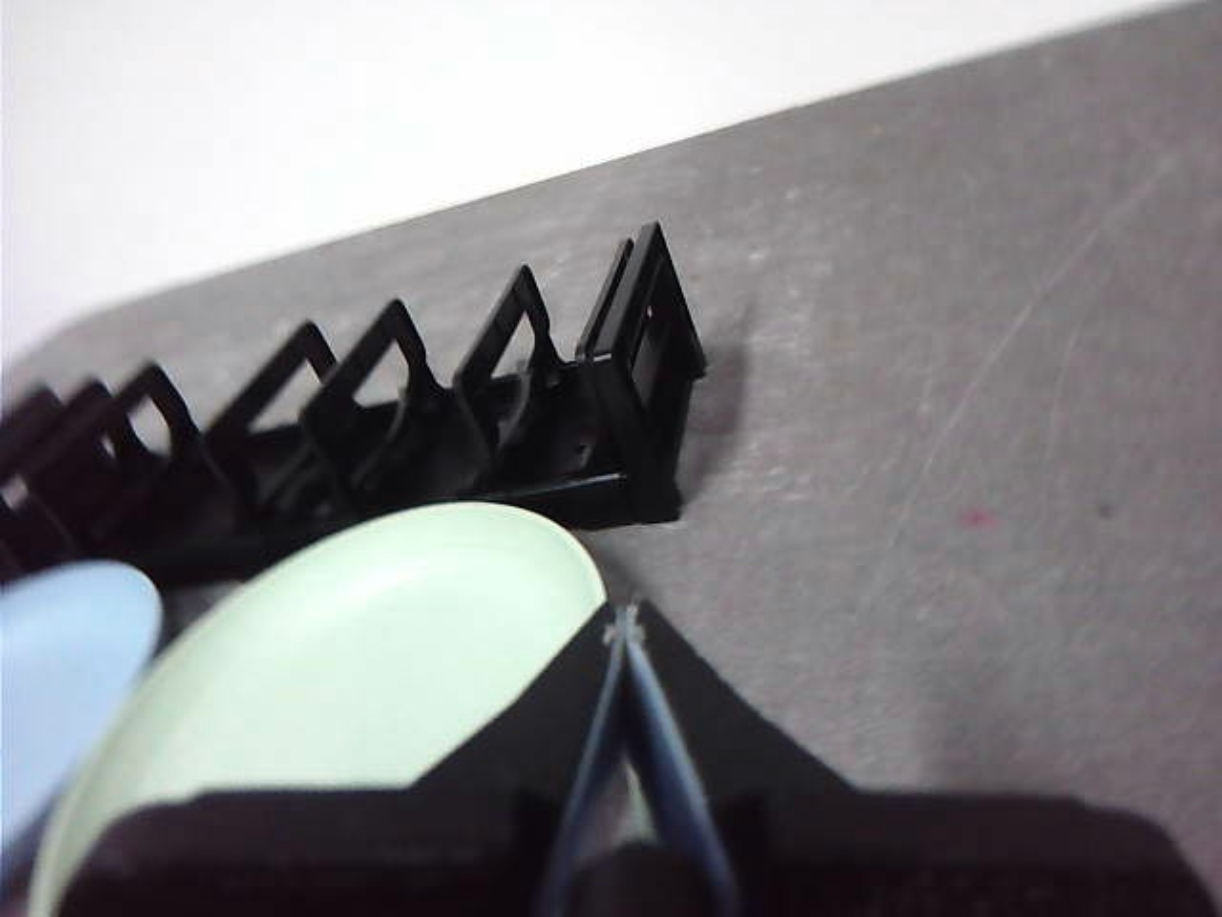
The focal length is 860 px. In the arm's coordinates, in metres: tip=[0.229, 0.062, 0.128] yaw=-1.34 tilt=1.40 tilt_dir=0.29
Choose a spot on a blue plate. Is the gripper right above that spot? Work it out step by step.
Blue plate: at (67, 669)
Where the gripper would land: below the picture
Error right in the picture ≈ -0.314 m
Error up in the picture ≈ 0.205 m
Picture right, in the arm's axes = (cos(yaw), sin(yaw)) = (cos(-1.34), sin(-1.34)) = (0.229, -0.973)
Picture up, in the arm's axes = (-sin(yaw), cos(yaw)) = (0.973, 0.229)
Move = error right * picture right + error up * picture up = -0.314 * (0.229, -0.973) + 0.205 * (0.973, 0.229) = (0.128, 0.352) m
Target = tip + move = (0.229, 0.062) + (0.128, 0.352) = (0.357, 0.414) m
Distance to move = sqrt(0.128^2 + 0.352^2) = 0.375 m
Lined up (within 0.02 m)? 0.375 >= 0.02, so no
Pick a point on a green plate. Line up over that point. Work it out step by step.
Green plate: at (361, 669)
Where the gripper would land: below the picture
Error right in the picture ≈ -0.145 m
Error up in the picture ≈ 0.151 m
Picture right, in the arm's axes = (cos(yaw), sin(yaw)) = (cos(-1.34), sin(-1.34)) = (0.229, -0.973)
Picture up, in the arm's axes = (-sin(yaw), cos(yaw)) = (0.973, 0.229)
Move = error right * picture right + error up * picture up = -0.145 * (0.229, -0.973) + 0.151 * (0.973, 0.229) = (0.114, 0.176) m
Target = tip + move = (0.229, 0.062) + (0.114, 0.176) = (0.343, 0.238) m
Distance to move = sqrt(0.114^2 + 0.176^2) = 0.210 m
Already lined up (within 0.02 m)? 0.210 >= 0.02, so no
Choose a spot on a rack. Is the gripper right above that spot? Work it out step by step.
Rack: at (476, 411)
Where the gripper would land: below the picture
Error right in the picture ≈ -0.080 m
Error up in the picture ≈ 0.211 m
Picture right, in the arm's axes = (cos(yaw), sin(yaw)) = (cos(-1.34), sin(-1.34)) = (0.229, -0.973)
Picture up, in the arm's axes = (-sin(yaw), cos(yaw)) = (0.973, 0.229)
Move = error right * picture right + error up * picture up = -0.080 * (0.229, -0.973) + 0.211 * (0.973, 0.229) = (0.187, 0.126) m
Target = tip + move = (0.229, 0.062) + (0.187, 0.126) = (0.416, 0.188) m
Distance to move = sqrt(0.187^2 + 0.126^2) = 0.225 m
Lined up (within 0.02 m)? 0.225 >= 0.02, so no
